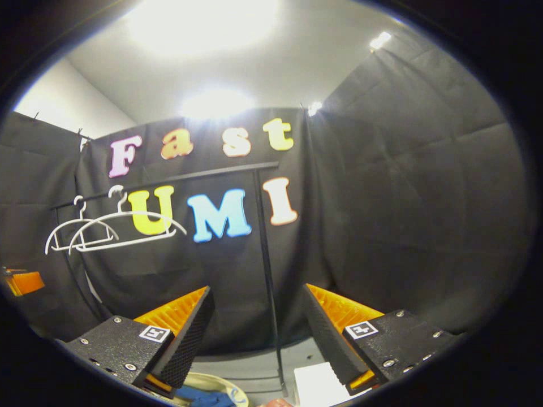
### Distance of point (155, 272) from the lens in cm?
Approximately 80 cm

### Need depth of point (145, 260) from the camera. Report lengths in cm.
Approximately 80 cm

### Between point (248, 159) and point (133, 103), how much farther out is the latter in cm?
Approximately 67 cm

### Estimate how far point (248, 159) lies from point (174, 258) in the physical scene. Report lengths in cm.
Approximately 80 cm

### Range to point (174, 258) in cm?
Approximately 86 cm

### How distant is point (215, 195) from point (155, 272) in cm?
Approximately 63 cm

